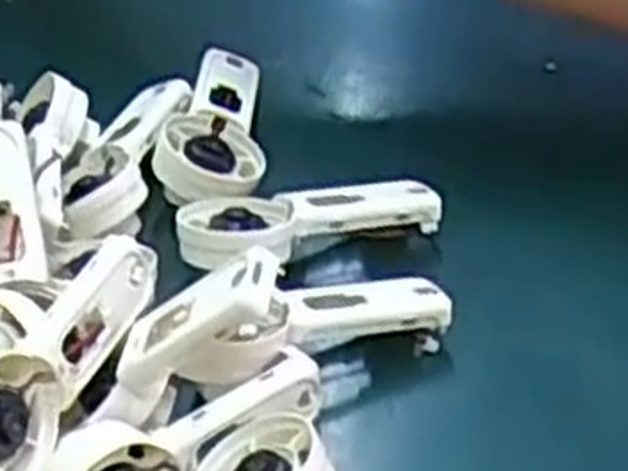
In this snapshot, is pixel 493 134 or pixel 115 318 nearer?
pixel 115 318

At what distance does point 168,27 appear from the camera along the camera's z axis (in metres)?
0.60

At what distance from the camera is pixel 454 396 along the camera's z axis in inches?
15.77

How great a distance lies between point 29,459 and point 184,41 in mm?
302

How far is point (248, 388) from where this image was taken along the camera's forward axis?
0.37 metres

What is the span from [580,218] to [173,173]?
0.492ft

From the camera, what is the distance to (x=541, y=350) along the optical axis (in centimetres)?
41.2

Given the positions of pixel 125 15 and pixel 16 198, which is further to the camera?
pixel 125 15

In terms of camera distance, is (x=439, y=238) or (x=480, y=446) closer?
(x=480, y=446)

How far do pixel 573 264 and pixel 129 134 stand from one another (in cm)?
17.1

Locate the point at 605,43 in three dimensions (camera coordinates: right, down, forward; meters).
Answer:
(0.118, -0.077, 0.504)

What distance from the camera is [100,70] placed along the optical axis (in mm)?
607

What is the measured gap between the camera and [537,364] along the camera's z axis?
1.337 ft

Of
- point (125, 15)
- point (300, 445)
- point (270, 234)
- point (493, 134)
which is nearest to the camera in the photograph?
point (300, 445)

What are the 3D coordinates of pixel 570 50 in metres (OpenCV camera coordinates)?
(0.105, -0.076, 0.512)

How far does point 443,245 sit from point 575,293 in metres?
0.05

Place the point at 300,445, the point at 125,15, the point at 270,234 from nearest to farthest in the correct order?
the point at 300,445
the point at 270,234
the point at 125,15

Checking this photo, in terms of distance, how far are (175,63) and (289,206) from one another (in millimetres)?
196

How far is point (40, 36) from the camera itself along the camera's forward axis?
597 millimetres

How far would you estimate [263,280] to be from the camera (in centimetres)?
34.0

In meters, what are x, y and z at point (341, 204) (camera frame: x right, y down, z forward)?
(0.010, -0.011, 0.431)

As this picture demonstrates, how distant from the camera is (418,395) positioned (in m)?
0.41
